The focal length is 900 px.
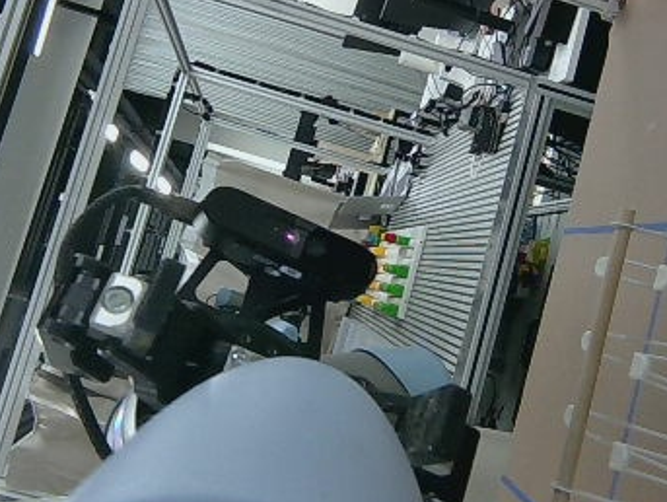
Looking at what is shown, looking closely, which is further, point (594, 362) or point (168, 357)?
point (594, 362)

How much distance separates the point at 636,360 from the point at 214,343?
0.47 metres

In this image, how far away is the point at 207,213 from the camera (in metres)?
0.40

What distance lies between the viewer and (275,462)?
0.17 m

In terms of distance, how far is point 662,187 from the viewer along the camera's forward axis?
1.11 m

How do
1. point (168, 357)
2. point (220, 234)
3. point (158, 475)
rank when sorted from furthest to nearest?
point (220, 234), point (168, 357), point (158, 475)

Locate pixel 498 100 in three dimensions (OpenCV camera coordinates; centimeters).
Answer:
(41.7, -38.0, 223.1)

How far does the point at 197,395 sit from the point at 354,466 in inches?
2.01

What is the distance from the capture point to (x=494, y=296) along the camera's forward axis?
2042 mm

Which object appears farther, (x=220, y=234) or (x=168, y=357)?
(x=220, y=234)

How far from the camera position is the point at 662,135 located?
115.1 cm

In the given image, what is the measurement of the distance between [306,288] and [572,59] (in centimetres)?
176.6

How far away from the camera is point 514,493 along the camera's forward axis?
1.37 metres

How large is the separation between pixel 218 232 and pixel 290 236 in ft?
0.10

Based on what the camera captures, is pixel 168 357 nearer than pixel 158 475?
No

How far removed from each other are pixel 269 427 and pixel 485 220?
1.97m

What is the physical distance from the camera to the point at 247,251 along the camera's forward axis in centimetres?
40.9

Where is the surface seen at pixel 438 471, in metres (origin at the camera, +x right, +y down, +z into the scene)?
(0.033, 0.068, 0.283)

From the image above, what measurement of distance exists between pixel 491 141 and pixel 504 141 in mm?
117

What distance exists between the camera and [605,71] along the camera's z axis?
1.43 m

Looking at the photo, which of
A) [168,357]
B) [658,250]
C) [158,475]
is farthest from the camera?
[658,250]

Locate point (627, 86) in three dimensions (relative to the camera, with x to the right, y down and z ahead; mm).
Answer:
(442, -247, 1323)

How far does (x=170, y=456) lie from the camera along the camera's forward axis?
17.4cm
